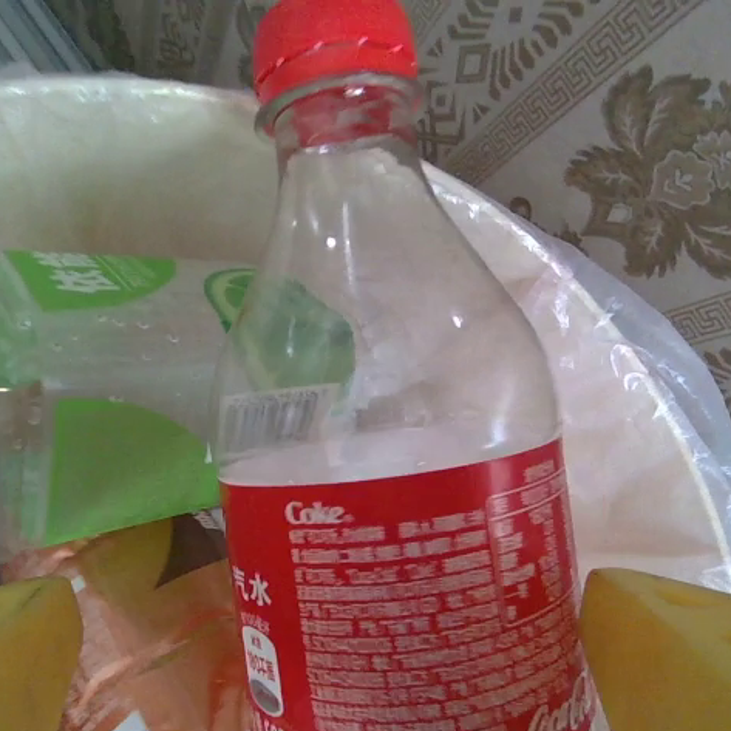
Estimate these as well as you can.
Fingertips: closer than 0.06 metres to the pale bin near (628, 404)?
no
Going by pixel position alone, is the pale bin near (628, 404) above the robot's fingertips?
yes
